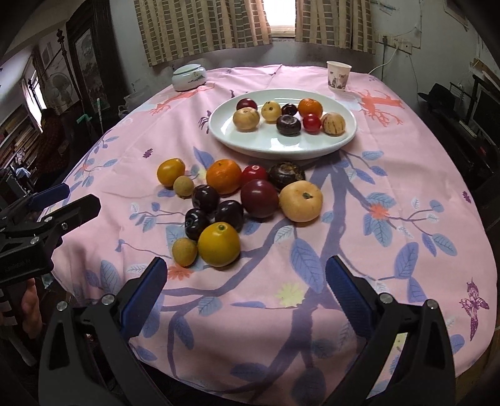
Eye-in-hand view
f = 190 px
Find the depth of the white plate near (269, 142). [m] 0.287 m
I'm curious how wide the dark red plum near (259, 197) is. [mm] 37 mm
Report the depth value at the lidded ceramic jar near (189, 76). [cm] 55.4 cm
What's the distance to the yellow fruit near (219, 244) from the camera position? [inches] 6.2 in
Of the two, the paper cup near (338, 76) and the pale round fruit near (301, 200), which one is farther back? the paper cup
